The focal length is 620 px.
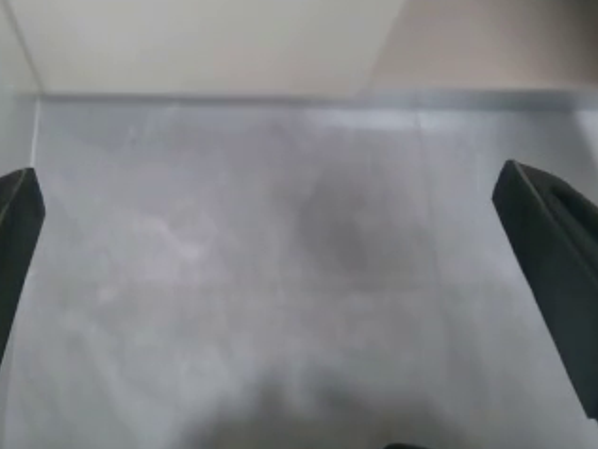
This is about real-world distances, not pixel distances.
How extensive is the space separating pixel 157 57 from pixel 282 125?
0.868 ft

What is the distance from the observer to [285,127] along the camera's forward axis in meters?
0.90

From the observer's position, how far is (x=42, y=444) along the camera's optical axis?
709mm

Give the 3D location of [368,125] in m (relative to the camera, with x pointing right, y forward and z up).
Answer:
(0.100, 0.926, 0.147)

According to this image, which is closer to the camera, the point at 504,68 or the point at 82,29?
the point at 82,29

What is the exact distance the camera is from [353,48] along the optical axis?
70.3 centimetres

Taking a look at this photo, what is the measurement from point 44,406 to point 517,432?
1.957 ft

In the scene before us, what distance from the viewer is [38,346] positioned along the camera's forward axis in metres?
0.74

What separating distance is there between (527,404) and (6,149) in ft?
2.39

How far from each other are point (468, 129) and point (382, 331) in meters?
0.34

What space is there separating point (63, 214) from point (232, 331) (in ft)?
0.91

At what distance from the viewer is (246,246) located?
0.84 meters

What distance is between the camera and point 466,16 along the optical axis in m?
0.84

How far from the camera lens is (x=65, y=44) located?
24.94 inches

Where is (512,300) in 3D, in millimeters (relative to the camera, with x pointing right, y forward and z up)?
(287, 877, -104)

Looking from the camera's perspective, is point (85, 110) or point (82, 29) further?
point (85, 110)

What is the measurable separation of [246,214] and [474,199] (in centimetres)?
33.0

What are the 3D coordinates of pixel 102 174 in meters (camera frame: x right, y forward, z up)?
(-0.273, 0.827, 0.070)

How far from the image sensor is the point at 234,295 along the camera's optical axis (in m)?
0.81

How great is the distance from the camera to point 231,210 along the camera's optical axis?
2.785ft

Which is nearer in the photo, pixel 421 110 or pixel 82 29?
pixel 82 29
